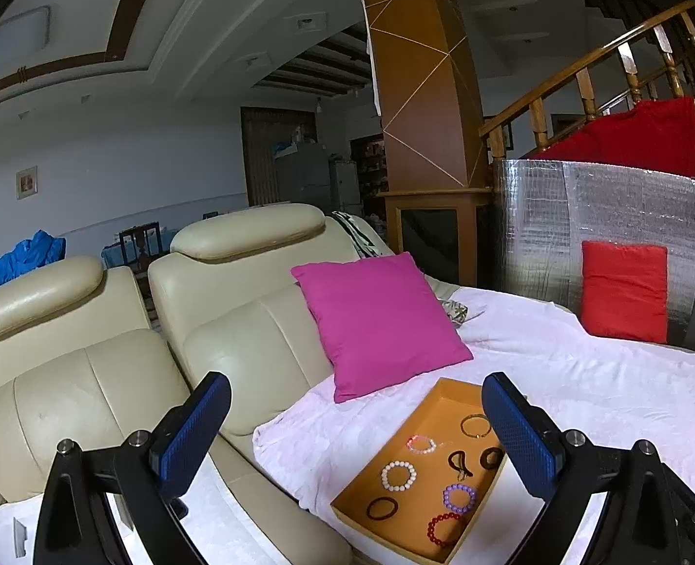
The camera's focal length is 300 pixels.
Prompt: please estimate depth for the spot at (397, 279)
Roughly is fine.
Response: ~32 inches.

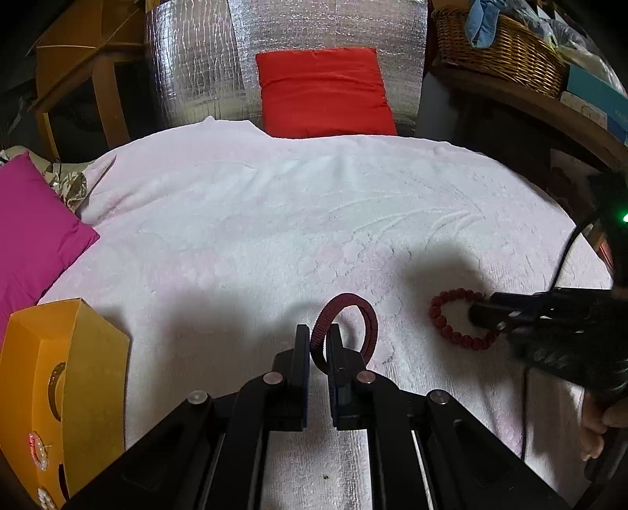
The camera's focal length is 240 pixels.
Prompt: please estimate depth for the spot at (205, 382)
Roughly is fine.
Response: ~6 inches.

